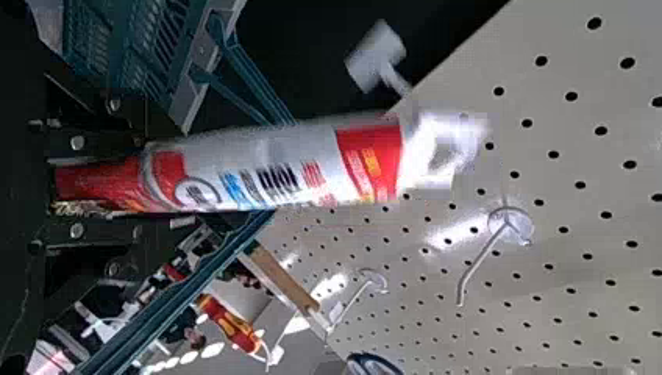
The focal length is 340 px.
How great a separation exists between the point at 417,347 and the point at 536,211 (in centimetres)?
25.8

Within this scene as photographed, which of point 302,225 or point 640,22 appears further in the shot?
point 302,225

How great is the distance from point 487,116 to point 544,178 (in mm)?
61

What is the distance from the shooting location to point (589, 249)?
0.25 metres

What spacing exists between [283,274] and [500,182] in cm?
21.3

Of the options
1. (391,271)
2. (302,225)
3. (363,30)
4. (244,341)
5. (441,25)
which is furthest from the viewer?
(244,341)

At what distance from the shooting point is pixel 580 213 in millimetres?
239

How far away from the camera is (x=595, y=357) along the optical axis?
29.9cm

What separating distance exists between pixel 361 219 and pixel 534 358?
223 millimetres

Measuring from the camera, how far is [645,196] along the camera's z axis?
214 millimetres

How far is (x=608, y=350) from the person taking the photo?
11.40 inches

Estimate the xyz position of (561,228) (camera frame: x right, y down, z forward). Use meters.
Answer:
(0.175, 0.033, 0.256)

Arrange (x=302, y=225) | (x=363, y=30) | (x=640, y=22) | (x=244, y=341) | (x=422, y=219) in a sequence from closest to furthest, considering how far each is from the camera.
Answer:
(x=640, y=22) < (x=363, y=30) < (x=422, y=219) < (x=302, y=225) < (x=244, y=341)

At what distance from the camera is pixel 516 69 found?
21.2 centimetres

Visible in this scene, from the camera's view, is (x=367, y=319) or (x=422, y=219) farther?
(x=367, y=319)

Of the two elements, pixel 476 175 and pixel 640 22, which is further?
pixel 476 175

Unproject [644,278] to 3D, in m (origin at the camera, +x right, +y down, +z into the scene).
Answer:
(0.226, 0.067, 0.242)

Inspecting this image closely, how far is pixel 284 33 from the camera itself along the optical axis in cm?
31.5

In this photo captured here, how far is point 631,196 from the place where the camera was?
218mm

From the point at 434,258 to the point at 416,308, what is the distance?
0.293 feet

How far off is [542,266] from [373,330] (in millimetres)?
250

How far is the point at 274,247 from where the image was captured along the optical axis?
1.520ft

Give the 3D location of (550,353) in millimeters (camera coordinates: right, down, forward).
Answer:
(212, 162, 324)
